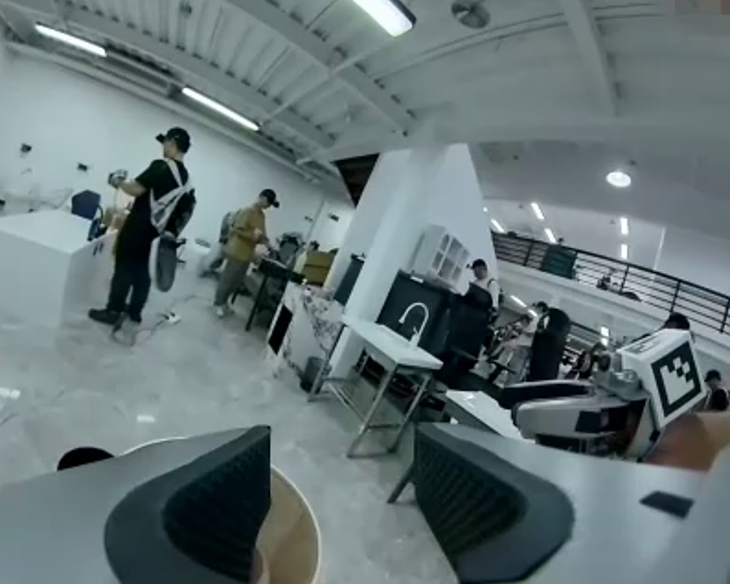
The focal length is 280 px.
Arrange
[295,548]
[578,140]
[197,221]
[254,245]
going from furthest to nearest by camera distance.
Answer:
[197,221]
[254,245]
[578,140]
[295,548]

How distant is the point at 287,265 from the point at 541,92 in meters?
3.264

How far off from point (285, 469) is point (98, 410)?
1.077 meters

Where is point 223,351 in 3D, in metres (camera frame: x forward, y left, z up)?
(2.378, 1.318, -0.564)

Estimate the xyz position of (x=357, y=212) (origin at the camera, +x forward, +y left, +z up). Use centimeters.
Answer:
(334.7, 8.5, 98.8)

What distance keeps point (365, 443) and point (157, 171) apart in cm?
262.2

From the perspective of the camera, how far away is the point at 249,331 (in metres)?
3.147

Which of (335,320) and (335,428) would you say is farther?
(335,320)

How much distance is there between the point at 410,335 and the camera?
7.903 ft

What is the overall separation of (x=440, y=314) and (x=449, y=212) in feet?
7.697

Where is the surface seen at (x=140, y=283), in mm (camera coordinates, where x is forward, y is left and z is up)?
(1932, 1883, 71)

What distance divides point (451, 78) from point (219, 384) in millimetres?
3104

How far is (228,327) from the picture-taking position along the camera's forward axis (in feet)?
9.757

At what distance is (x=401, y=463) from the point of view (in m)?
1.893

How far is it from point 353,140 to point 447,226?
1885 mm

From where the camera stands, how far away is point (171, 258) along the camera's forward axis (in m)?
1.992

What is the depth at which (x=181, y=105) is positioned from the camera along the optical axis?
11.622 feet

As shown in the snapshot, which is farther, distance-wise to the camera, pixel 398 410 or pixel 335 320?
pixel 335 320

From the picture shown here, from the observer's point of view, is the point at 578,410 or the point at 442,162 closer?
the point at 578,410

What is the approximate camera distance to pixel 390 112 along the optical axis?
101.33 inches

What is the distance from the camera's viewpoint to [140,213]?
1715mm

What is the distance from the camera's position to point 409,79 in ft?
7.184

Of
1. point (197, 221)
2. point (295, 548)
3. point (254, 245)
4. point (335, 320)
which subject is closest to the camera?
point (295, 548)
